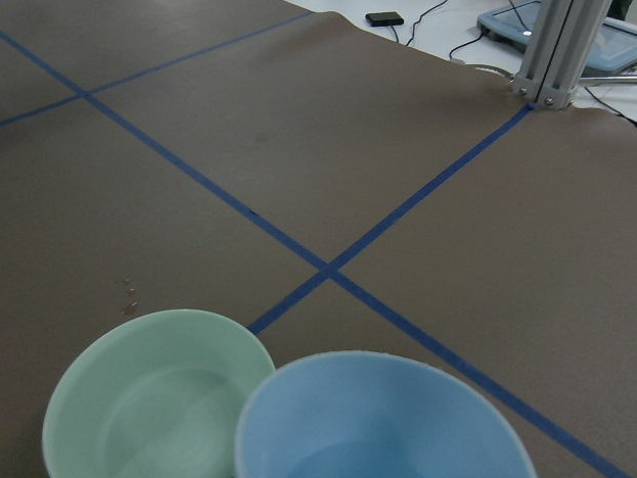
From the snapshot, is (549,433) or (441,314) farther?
(441,314)

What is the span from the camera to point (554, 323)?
326 millimetres

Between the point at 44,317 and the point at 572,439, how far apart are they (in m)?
0.351

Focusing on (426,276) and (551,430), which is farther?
(426,276)

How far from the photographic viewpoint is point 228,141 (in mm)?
468

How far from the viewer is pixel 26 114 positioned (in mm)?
502

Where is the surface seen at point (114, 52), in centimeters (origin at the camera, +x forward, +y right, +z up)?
(59.9, -26.0, 23.7)

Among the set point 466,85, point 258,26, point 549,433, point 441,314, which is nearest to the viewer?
point 549,433

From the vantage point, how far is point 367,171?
0.437 meters

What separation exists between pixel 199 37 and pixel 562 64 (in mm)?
448

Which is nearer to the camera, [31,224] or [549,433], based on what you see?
[549,433]

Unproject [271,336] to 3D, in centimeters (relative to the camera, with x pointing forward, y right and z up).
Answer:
(31.9, -3.2, -6.6)

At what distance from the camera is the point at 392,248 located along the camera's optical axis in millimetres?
370

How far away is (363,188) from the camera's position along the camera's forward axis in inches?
16.52

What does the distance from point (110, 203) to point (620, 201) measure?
0.443 meters

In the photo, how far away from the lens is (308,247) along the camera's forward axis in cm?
37.2

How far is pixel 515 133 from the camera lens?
486 millimetres

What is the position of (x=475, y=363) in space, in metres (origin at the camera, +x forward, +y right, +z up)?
(0.308, 0.103, -0.081)

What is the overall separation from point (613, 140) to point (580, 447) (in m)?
0.339

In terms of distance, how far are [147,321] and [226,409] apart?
0.237 ft

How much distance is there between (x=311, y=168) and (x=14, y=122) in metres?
0.320

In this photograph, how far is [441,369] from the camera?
1.010 ft

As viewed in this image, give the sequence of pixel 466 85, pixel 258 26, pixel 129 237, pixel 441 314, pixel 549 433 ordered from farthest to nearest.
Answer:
pixel 258 26 → pixel 466 85 → pixel 129 237 → pixel 441 314 → pixel 549 433
